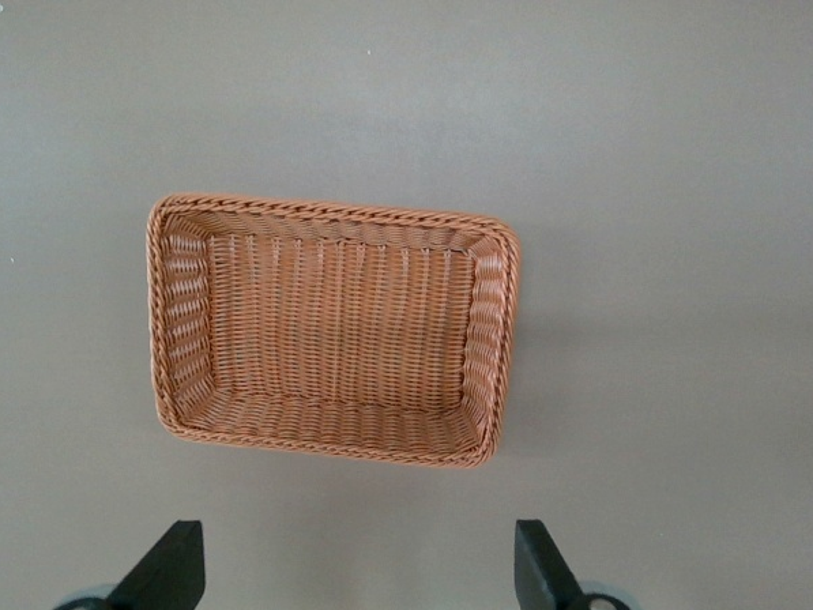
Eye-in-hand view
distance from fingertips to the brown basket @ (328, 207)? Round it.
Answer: Around 33 cm.
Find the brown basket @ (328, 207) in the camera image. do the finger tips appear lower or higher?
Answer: Lower.
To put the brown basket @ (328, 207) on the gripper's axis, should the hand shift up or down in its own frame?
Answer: Up.
